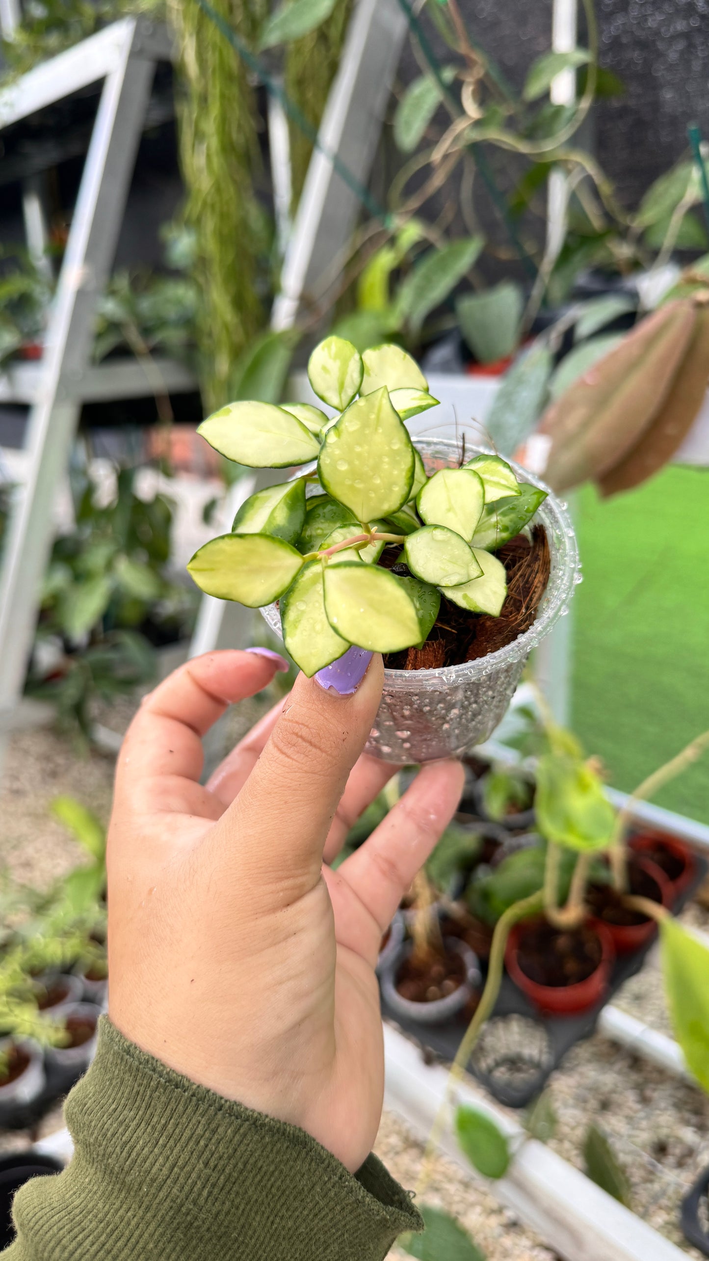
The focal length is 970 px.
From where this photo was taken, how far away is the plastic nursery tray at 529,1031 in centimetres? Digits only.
79.6
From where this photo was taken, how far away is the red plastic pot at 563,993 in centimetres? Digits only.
75.1
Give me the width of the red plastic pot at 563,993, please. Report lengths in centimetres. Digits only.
7.8
